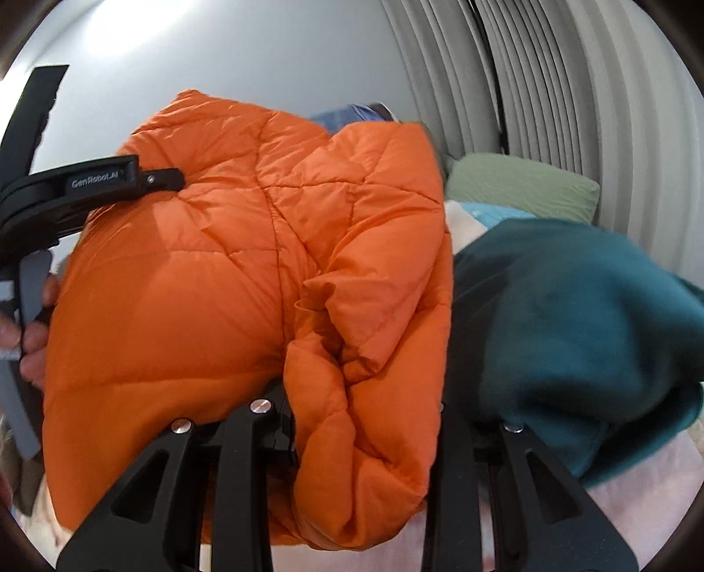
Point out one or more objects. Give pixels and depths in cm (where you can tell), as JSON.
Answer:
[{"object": "dark teal garment", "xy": [572, 330]}, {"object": "green pillow", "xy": [519, 184], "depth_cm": 61.6}]

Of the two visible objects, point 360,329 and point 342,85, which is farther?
point 342,85

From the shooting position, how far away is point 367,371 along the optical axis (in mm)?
82

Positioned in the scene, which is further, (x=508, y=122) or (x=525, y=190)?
(x=508, y=122)

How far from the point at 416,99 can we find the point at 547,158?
0.739 m

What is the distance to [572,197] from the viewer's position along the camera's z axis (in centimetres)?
46.3

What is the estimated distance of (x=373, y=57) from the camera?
3.117 ft

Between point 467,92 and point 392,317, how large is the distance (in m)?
1.133

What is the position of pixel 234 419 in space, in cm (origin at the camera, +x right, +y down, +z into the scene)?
(-3.7, 4.2, 7.3)

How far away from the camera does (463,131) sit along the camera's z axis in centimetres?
91.6

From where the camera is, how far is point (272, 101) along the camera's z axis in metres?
0.925

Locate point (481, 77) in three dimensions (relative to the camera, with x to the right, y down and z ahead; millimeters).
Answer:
(486, -782, 696)

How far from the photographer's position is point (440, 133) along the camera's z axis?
41.45 inches

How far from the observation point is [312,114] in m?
0.990

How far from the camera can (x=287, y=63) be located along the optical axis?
0.874 m

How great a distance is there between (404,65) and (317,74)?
1.459 ft

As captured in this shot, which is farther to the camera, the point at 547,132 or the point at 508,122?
the point at 508,122

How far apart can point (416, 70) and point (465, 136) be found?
0.421 m
